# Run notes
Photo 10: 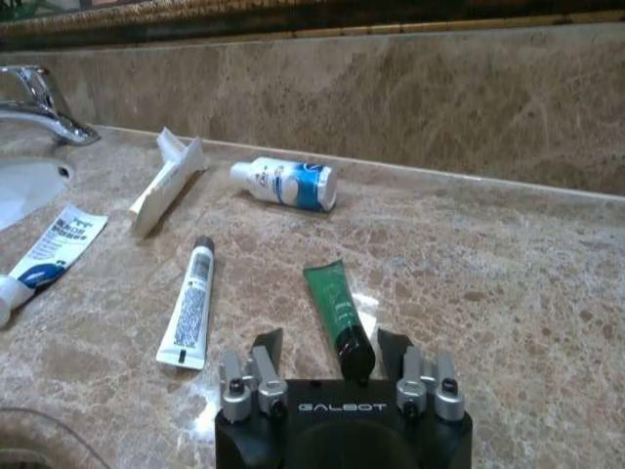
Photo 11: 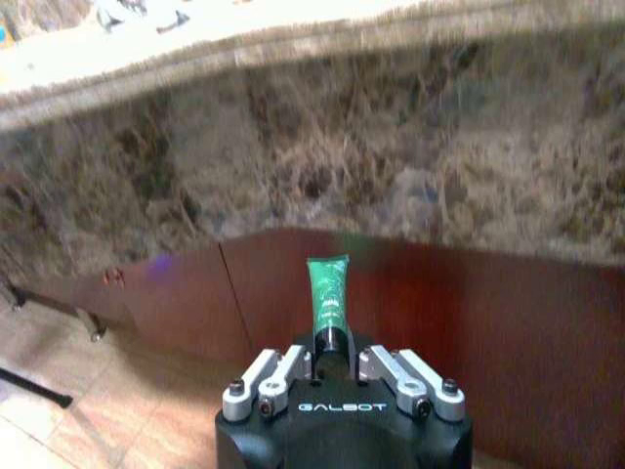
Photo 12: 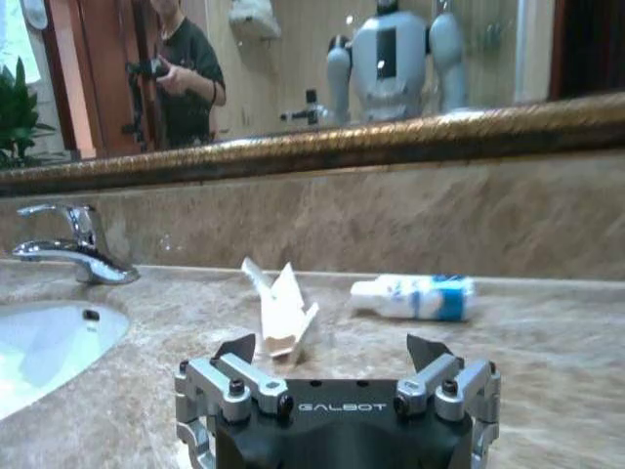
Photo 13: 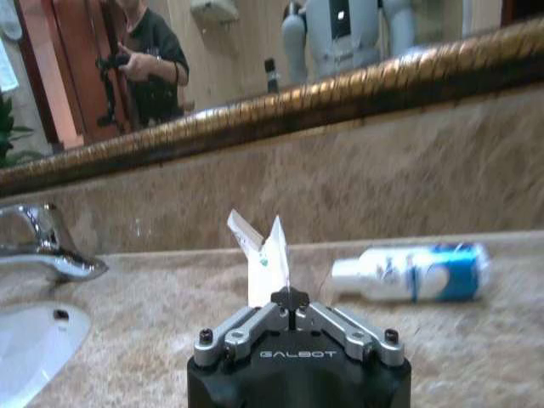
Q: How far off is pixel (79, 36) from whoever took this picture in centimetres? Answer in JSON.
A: {"value_cm": 195.6}
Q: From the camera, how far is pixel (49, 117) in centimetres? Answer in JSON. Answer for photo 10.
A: {"value_cm": 63.3}
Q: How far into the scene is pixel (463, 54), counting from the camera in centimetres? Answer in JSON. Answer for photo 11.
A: {"value_cm": 29.0}
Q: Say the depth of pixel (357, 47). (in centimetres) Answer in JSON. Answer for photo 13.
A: {"value_cm": 103.3}
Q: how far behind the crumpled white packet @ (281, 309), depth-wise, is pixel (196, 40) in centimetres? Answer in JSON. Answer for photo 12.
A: {"value_cm": 99.1}
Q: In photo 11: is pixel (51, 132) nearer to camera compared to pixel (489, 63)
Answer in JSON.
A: {"value": false}
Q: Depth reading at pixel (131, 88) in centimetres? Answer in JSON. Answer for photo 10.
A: {"value_cm": 63.2}
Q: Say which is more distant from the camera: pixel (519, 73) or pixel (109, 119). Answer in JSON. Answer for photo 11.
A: {"value": "pixel (109, 119)"}
